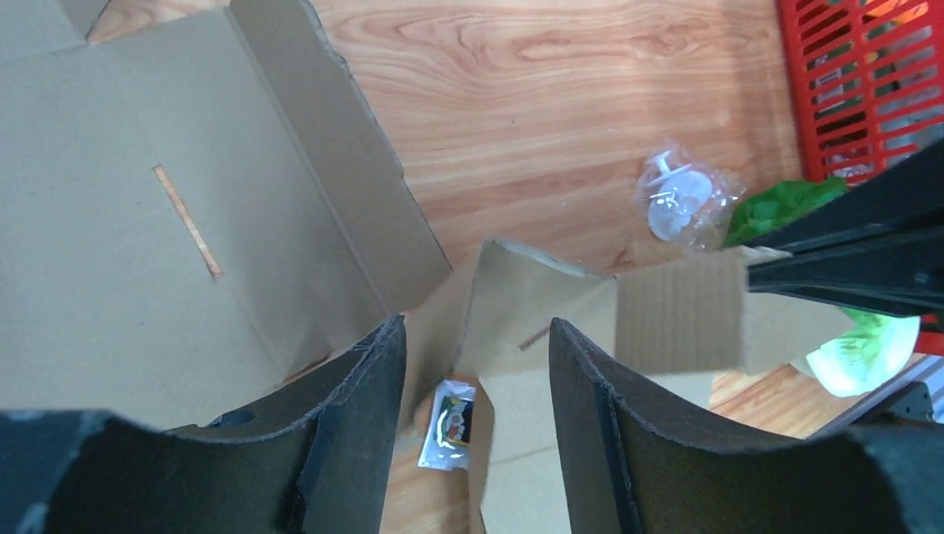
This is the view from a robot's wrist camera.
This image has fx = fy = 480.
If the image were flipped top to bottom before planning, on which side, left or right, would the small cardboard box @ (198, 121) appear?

left

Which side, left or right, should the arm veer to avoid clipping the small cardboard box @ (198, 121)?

right

